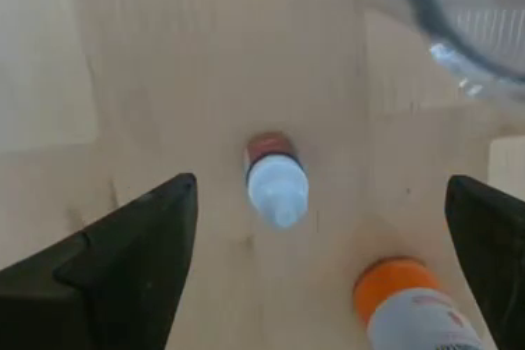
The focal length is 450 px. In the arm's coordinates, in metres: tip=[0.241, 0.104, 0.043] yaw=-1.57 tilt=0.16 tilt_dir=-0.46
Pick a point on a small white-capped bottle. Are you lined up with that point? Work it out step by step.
Small white-capped bottle: pixel (275, 183)
Spot straight below the gripper: (304, 146)
Error right in the image ≈ -0.012 m
Error up in the image ≈ -0.002 m
Image right, in the arm's axes = (cos(yaw), sin(yaw)) = (cos(-1.57), sin(-1.57)) = (0.001, -1.000)
Image up, in the arm's axes = (-sin(yaw), cos(yaw)) = (1.000, 0.001)
Move = error right × image right + error up × image up = -0.012 × (0.001, -1.000) + (-0.002) × (1.000, 0.001) = (-0.002, 0.012) m
New position = tip + move = (0.241, 0.104) + (-0.002, 0.012) = (0.239, 0.116) m
Length of the move = √((-0.002)² + 0.012²) = 0.012 m
Lined up (within 0.02 m)? 0.012 < 0.02, so yes
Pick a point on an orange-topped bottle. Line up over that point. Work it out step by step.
Orange-topped bottle: pixel (415, 304)
Spot straight below the gripper: (304, 146)
Error right in the image ≈ 0.036 m
Error up in the image ≈ -0.050 m
Image right, in the arm's axes = (cos(yaw), sin(yaw)) = (cos(-1.57), sin(-1.57)) = (0.001, -1.000)
Image up, in the arm's axes = (-sin(yaw), cos(yaw)) = (1.000, 0.001)
Move = error right × image right + error up × image up = 0.036 × (0.001, -1.000) + (-0.050) × (1.000, 0.001) = (-0.050, -0.036) m
New position = tip + move = (0.241, 0.104) + (-0.050, -0.036) = (0.191, 0.068) m
Length of the move = √((-0.050)² + (-0.036)²) = 0.062 m
Lined up before moving (within 0.02 m)? 0.062 ≥ 0.02, so no
